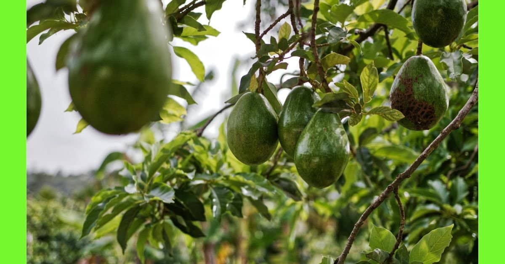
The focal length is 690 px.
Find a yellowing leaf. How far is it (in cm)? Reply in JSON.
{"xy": [369, 81], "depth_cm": 117.2}
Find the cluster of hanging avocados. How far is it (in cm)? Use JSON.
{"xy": [293, 135], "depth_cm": 114.3}
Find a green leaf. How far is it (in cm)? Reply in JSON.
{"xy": [388, 19], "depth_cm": 139.3}
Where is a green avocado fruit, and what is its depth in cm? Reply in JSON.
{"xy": [321, 150], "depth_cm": 107.3}
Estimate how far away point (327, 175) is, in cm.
107.4
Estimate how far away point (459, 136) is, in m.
1.96
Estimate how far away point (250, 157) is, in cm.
114.7
